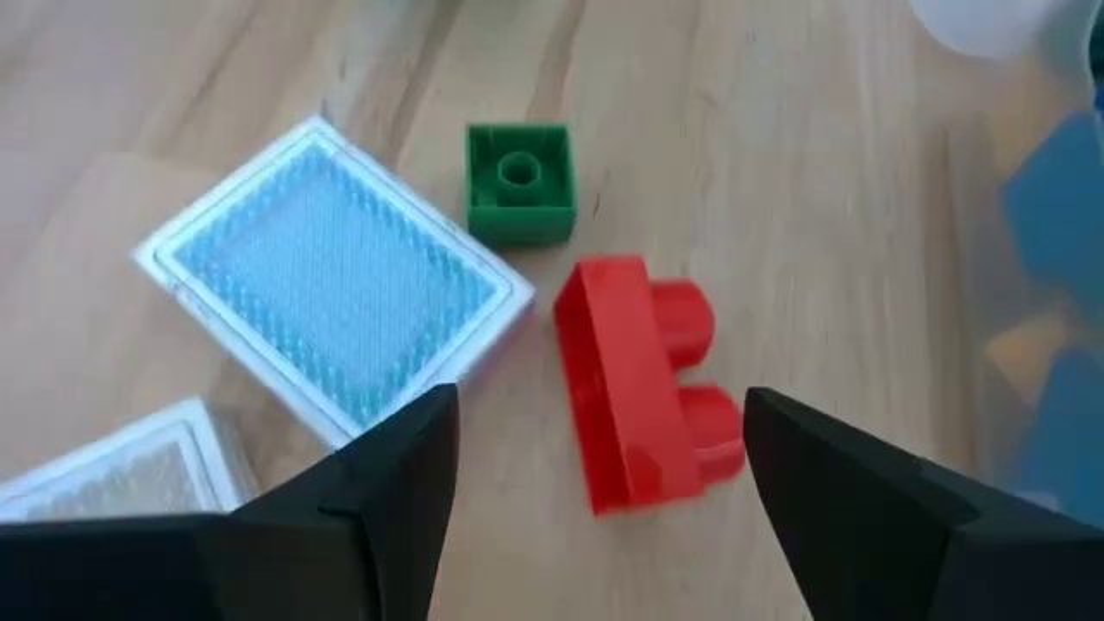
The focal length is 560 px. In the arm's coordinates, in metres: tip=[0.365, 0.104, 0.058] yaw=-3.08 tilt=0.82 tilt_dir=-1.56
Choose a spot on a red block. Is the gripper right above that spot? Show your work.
Red block: at (661, 437)
Where the gripper would land: (582, 462)
Gap right in the image ≈ 0.017 m
Gap up in the image ≈ 0.003 m
Image right, in the arm's axes = (cos(yaw), sin(yaw)) = (cos(-3.08), sin(-3.08)) = (-0.998, -0.062)
Image up, in the arm's axes = (-sin(yaw), cos(yaw)) = (0.062, -0.998)
Move = gap right × image right + gap up × image up = 0.017 × (-0.998, -0.062) + 0.003 × (0.062, -0.998) = (-0.017, -0.004) m
New position = tip + move = (0.365, 0.104) + (-0.017, -0.004) = (0.348, 0.100) m
Distance to move = √((-0.017)² + (-0.004)²) = 0.017 m
Lined up (within 0.02 m)? 0.017 < 0.02, so yes
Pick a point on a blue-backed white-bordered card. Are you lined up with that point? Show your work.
Blue-backed white-bordered card: at (335, 282)
Where the gripper would land: (582, 462)
Gap right in the image ≈ -0.069 m
Gap up in the image ≈ 0.044 m
Image right, in the arm's axes = (cos(yaw), sin(yaw)) = (cos(-3.08), sin(-3.08)) = (-0.998, -0.062)
Image up, in the arm's axes = (-sin(yaw), cos(yaw)) = (0.062, -0.998)
Move = gap right × image right + gap up × image up = -0.069 × (-0.998, -0.062) + 0.044 × (0.062, -0.998) = (0.072, -0.040) m
New position = tip + move = (0.365, 0.104) + (0.072, -0.040) = (0.437, 0.064) m
Distance to move = √(0.072² + (-0.040)²) = 0.082 m
Lined up (within 0.02 m)? 0.082 ≥ 0.02, so no
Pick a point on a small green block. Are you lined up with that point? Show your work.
Small green block: at (520, 154)
Where the gripper would land: (582, 462)
Gap right in the image ≈ -0.020 m
Gap up in the image ≈ 0.086 m
Image right, in the arm's axes = (cos(yaw), sin(yaw)) = (cos(-3.08), sin(-3.08)) = (-0.998, -0.062)
Image up, in the arm's axes = (-sin(yaw), cos(yaw)) = (0.062, -0.998)
Move = gap right × image right + gap up × image up = -0.020 × (-0.998, -0.062) + 0.086 × (0.062, -0.998) = (0.025, -0.085) m
New position = tip + move = (0.365, 0.104) + (0.025, -0.085) = (0.390, 0.019) m
Distance to move = √(0.025² + (-0.085)²) = 0.089 m
Lined up (within 0.02 m)? 0.089 ≥ 0.02, so no
